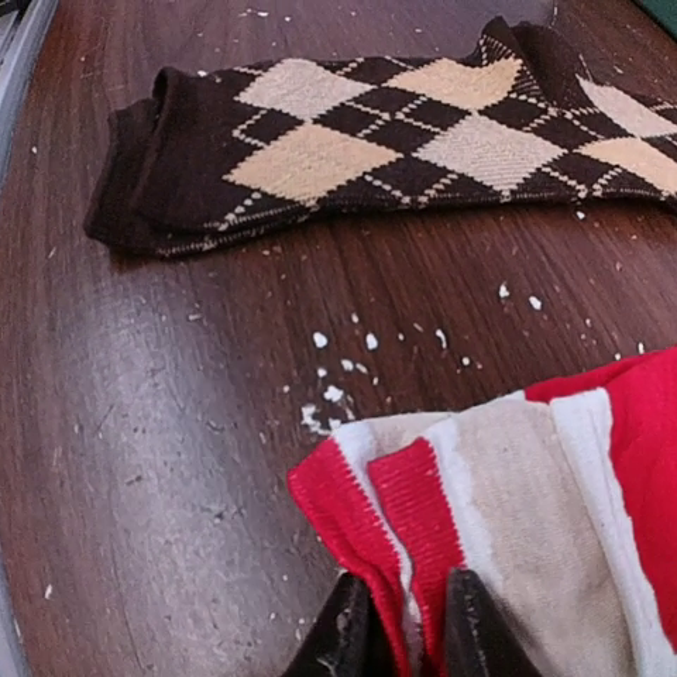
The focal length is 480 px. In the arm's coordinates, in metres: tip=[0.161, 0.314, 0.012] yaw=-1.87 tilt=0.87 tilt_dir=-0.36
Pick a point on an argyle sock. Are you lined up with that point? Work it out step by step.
Argyle sock: pixel (255, 148)
Where the gripper would land, going straight down: (409, 592)
Gap right in the picture ≈ -0.047 m
Gap up in the picture ≈ 0.121 m
Picture right, in the arm's axes = (cos(yaw), sin(yaw)) = (cos(-1.87), sin(-1.87)) = (-0.295, -0.956)
Picture up, in the arm's axes = (-sin(yaw), cos(yaw)) = (0.956, -0.295)
Move = gap right * picture right + gap up * picture up = -0.047 * (-0.295, -0.956) + 0.121 * (0.956, -0.295) = (0.130, 0.009) m
Target = tip + move = (0.161, 0.314) + (0.130, 0.009) = (0.291, 0.323) m
Length of the move = sqrt(0.130^2 + 0.009^2) = 0.130 m
Lined up (within 0.02 m)? 0.130 >= 0.02, so no
